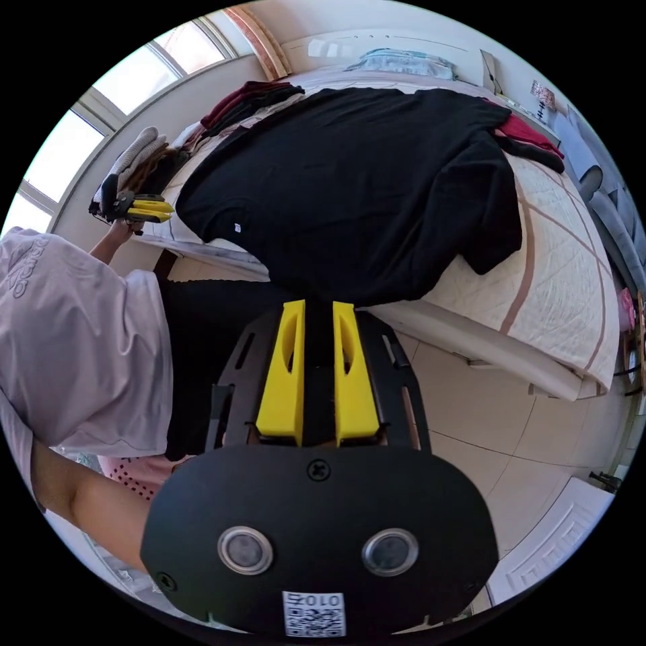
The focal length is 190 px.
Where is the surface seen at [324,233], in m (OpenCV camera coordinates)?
(0.001, -0.124, 0.229)

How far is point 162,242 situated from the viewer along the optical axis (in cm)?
51.9

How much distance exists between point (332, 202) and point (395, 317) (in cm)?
20.5

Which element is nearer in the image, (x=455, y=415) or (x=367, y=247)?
(x=367, y=247)

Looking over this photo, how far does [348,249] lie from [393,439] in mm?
218

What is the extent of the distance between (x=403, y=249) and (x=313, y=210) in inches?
5.09

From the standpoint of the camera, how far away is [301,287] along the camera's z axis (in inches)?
11.31

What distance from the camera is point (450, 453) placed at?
23.93 inches

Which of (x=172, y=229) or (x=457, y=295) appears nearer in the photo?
(x=457, y=295)

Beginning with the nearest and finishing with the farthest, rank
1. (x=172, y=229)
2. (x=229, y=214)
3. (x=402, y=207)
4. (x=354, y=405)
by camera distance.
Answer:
(x=354, y=405) → (x=402, y=207) → (x=229, y=214) → (x=172, y=229)

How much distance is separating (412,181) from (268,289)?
0.920 ft

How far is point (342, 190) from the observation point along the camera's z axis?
21.2 centimetres

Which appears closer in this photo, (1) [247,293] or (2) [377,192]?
(2) [377,192]

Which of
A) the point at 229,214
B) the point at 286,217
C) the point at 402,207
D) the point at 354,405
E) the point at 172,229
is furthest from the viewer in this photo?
the point at 172,229

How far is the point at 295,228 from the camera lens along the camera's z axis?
24.6 cm

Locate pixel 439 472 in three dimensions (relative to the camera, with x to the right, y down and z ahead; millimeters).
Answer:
(36, 44, 41)

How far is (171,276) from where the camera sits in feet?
4.284

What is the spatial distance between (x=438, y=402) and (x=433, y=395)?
0.140 ft

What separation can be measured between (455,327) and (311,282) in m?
0.233

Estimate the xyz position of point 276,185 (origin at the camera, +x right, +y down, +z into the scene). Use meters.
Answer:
(-0.076, -0.234, 0.250)

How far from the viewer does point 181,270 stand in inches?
50.02

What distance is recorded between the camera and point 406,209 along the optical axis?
7.10 inches

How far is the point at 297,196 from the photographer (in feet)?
0.767
